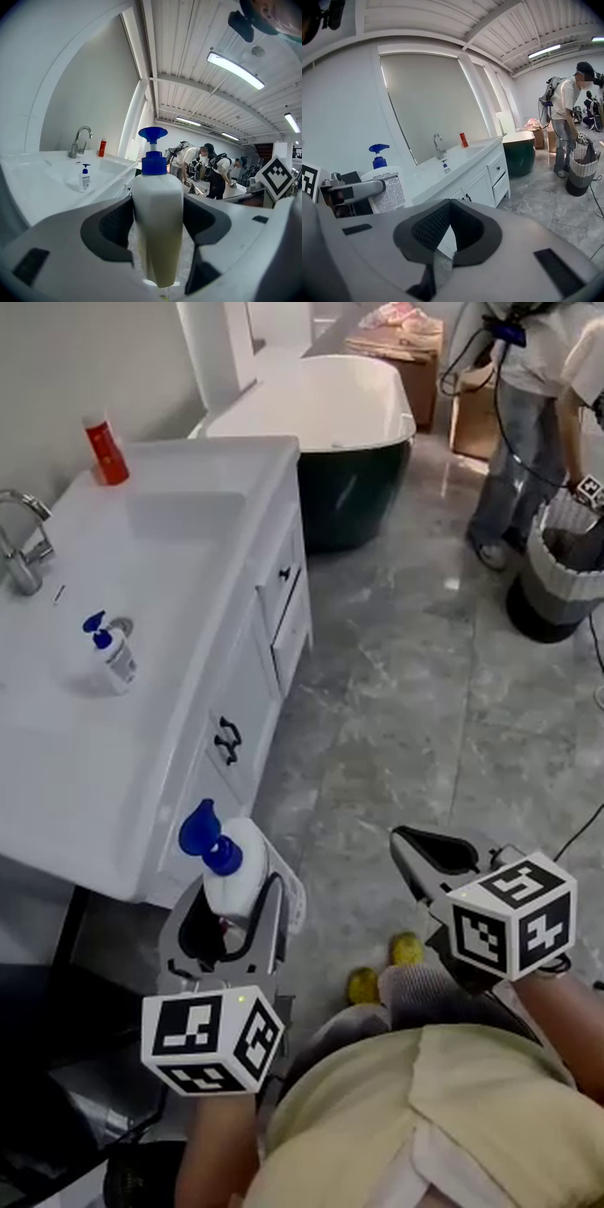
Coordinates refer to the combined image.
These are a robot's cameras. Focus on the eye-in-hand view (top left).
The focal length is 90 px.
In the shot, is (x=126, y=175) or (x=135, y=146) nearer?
(x=126, y=175)

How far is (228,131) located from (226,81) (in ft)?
9.94

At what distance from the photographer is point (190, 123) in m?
3.99

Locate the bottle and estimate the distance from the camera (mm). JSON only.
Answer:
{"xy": [157, 218], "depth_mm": 83}

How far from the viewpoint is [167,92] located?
8.682 ft

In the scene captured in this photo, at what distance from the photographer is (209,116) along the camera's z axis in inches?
126.53

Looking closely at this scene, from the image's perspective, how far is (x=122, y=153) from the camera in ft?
6.27

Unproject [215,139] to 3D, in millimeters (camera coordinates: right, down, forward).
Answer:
(3288, -565, 3880)

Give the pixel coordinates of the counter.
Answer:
(33, 182)

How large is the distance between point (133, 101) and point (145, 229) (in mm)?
2166

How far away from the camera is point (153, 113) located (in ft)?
13.23

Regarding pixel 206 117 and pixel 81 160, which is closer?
pixel 81 160

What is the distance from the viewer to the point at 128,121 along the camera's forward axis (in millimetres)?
1866

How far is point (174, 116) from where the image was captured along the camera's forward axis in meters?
3.90

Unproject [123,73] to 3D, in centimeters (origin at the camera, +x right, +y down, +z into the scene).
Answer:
(-46.2, -125.0, 115.5)

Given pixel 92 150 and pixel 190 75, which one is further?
pixel 190 75

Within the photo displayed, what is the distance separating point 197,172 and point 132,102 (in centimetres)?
398.4

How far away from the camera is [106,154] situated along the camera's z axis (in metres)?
1.08

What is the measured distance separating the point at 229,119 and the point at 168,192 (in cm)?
438.5
